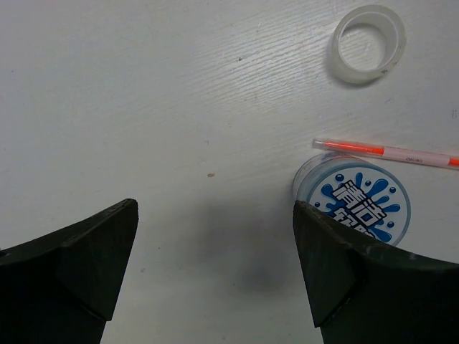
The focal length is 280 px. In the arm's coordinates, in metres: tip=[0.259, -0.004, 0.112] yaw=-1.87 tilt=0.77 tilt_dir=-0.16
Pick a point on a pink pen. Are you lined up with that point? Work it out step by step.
Pink pen: pixel (387, 150)
Going straight down, the gripper lands at: (234, 179)
Error right in the image ≈ 0.123 m
Error up in the image ≈ 0.025 m
Image right, in the arm's axes = (cos(yaw), sin(yaw)) = (cos(-1.87), sin(-1.87)) = (-0.295, -0.956)
Image up, in the arm's axes = (-sin(yaw), cos(yaw)) = (0.956, -0.295)
Move = error right × image right + error up × image up = 0.123 × (-0.295, -0.956) + 0.025 × (0.956, -0.295) = (-0.012, -0.125) m
Target = tip + move = (0.259, -0.004) + (-0.012, -0.125) = (0.247, -0.129) m
Distance to move = √((-0.012)² + (-0.125)²) = 0.126 m
Lined up (within 0.02 m)? 0.126 ≥ 0.02, so no
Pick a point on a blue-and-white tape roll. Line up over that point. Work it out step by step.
Blue-and-white tape roll: pixel (356, 203)
Going straight down, the gripper lands at: (234, 179)
Error right in the image ≈ 0.082 m
Error up in the image ≈ -0.004 m
Image right, in the arm's axes = (cos(yaw), sin(yaw)) = (cos(-1.87), sin(-1.87)) = (-0.295, -0.956)
Image up, in the arm's axes = (-sin(yaw), cos(yaw)) = (0.956, -0.295)
Move = error right × image right + error up × image up = 0.082 × (-0.295, -0.956) + (-0.004) × (0.956, -0.295) = (-0.028, -0.077) m
Target = tip + move = (0.259, -0.004) + (-0.028, -0.077) = (0.231, -0.081) m
Distance to move = √((-0.028)² + (-0.077)²) = 0.082 m
Already lined up (within 0.02 m)? 0.082 ≥ 0.02, so no
